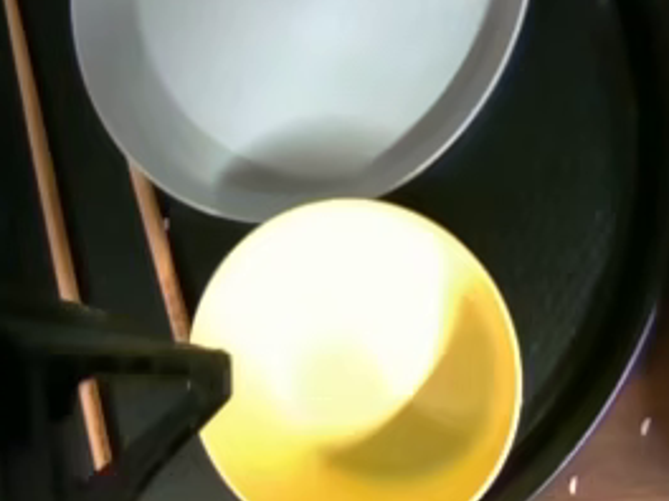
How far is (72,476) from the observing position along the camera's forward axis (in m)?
0.18

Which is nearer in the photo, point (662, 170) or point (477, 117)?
point (662, 170)

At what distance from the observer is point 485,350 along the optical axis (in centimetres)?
29.2

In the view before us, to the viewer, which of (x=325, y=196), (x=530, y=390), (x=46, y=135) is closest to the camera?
(x=530, y=390)

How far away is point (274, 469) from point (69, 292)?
0.13 meters

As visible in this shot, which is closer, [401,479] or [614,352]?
[614,352]

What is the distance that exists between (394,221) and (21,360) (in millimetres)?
146

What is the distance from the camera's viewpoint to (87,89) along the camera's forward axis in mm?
345

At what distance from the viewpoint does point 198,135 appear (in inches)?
13.68

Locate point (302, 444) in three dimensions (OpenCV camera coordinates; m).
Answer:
(-0.012, 0.077, 0.319)

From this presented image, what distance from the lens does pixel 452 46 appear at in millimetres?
313

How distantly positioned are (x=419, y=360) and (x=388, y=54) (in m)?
0.12

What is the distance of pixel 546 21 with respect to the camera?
0.30 meters

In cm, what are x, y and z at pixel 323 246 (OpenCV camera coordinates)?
(-0.4, -0.1, 29.8)

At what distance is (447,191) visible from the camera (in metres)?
0.31

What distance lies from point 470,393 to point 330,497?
0.212 feet

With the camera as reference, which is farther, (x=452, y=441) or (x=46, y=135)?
(x=46, y=135)

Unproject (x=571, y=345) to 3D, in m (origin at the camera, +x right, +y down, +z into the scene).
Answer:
(0.086, 0.035, 0.296)

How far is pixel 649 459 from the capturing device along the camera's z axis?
289mm

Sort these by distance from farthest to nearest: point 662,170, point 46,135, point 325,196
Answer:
point 46,135, point 325,196, point 662,170

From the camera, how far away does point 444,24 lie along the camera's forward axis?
31.4 centimetres

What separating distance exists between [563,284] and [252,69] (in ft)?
0.49

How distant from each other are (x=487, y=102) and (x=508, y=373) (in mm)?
103
